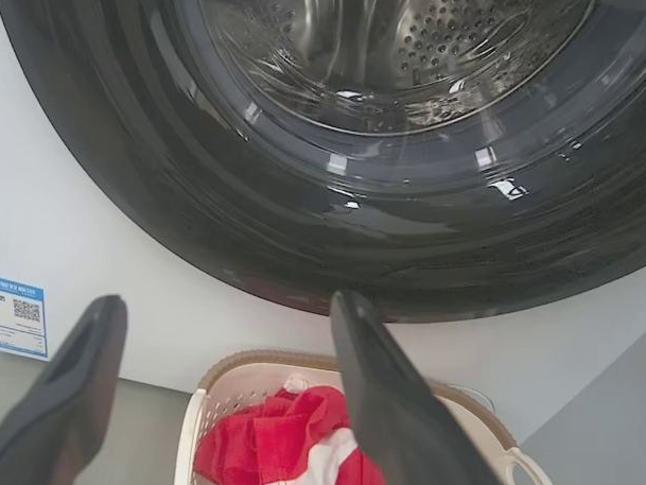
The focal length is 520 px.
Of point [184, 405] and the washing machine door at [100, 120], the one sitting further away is point [184, 405].
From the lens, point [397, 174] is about 14.9 in away.
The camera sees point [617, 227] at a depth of 14.1 in.
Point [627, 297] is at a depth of 17.5 in.
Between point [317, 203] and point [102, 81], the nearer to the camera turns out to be point [102, 81].
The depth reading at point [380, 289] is 15.4 in.
